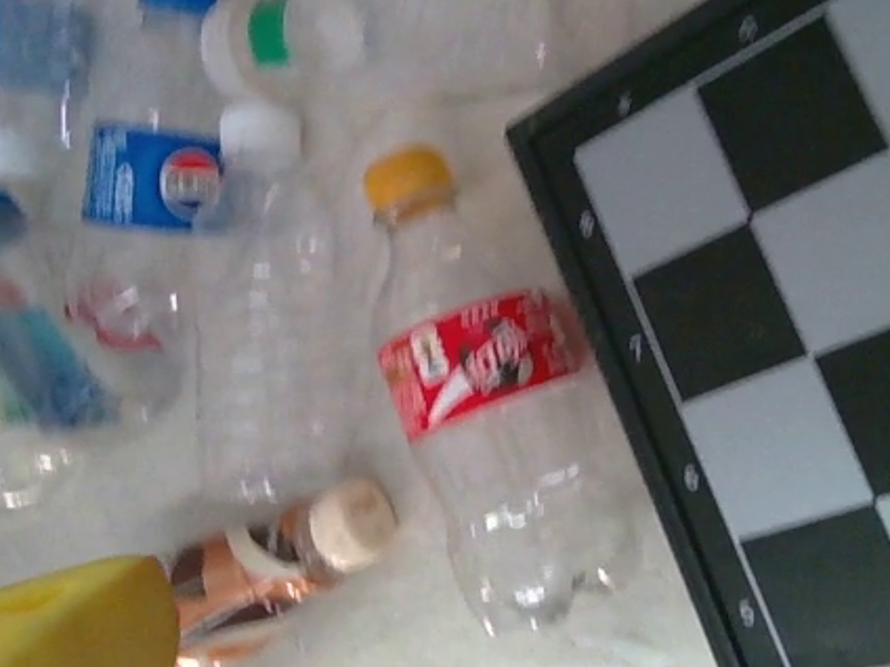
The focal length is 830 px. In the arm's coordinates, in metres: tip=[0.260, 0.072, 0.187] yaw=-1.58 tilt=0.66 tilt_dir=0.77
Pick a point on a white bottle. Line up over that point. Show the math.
White bottle: at (267, 284)
Where the gripper would land: (831, 415)
Gap right in the image ≈ -0.233 m
Gap up in the image ≈ 0.036 m
Image right, in the arm's axes = (cos(yaw), sin(yaw)) = (cos(-1.58), sin(-1.58)) = (-0.009, -1.000)
Image up, in the arm's axes = (-sin(yaw), cos(yaw)) = (1.000, -0.009)
Move = gap right × image right + gap up × image up = -0.233 × (-0.009, -1.000) + 0.036 × (1.000, -0.009) = (0.038, 0.233) m
Goal = tip + move = (0.260, 0.072) + (0.038, 0.233) = (0.298, 0.305) m
Distance to move = √(0.038² + 0.233²) = 0.236 m
Lined up before the move (within 0.02 m)? 0.236 ≥ 0.02, so no
